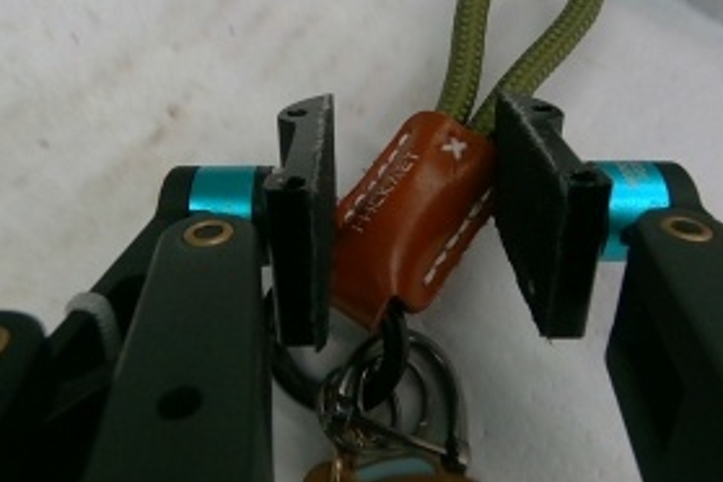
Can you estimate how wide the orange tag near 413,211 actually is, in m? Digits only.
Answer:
0.022
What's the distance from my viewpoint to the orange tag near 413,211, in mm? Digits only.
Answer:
94
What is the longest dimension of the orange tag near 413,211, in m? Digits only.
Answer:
0.038
